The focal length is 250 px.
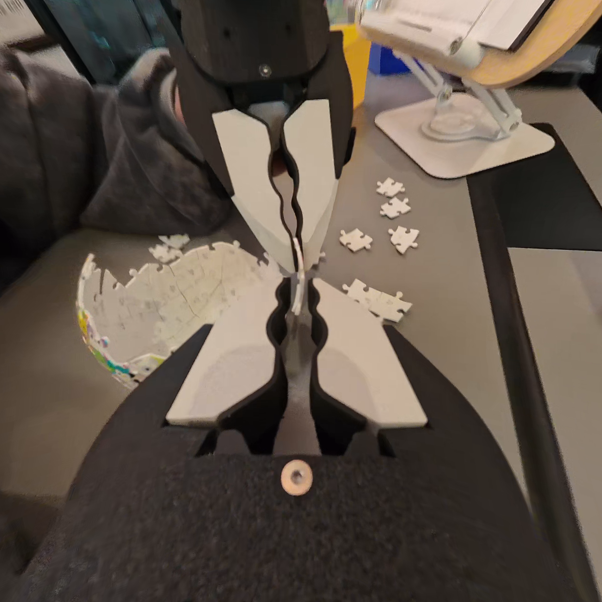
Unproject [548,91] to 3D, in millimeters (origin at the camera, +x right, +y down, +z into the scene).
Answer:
(399, -337, 413)

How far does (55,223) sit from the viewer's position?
372mm

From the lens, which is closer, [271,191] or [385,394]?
[385,394]

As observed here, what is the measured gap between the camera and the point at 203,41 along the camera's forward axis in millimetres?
124

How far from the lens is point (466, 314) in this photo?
0.224m

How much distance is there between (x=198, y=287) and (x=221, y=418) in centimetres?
18.9

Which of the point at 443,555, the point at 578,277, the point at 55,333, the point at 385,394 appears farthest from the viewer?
the point at 55,333

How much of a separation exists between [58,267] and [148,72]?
0.287 metres

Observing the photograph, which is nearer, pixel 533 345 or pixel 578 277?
pixel 533 345

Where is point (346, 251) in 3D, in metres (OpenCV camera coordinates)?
(0.051, -0.055, 0.287)

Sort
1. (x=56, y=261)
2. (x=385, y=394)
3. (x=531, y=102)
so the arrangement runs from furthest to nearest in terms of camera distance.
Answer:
(x=531, y=102), (x=56, y=261), (x=385, y=394)

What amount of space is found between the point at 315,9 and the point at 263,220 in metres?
0.105

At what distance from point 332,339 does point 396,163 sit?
372 millimetres

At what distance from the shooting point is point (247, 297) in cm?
10.8

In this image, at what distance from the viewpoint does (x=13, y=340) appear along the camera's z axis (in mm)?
287

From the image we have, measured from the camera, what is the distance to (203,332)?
89 mm

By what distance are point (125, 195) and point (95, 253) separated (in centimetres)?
10.5

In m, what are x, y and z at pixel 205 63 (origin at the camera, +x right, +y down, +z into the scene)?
(-0.047, -0.117, 0.125)

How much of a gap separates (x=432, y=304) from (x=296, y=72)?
0.660 feet

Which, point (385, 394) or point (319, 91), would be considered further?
point (319, 91)

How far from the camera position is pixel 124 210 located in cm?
33.2

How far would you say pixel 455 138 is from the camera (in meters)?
0.366

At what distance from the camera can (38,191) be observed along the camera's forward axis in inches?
13.16
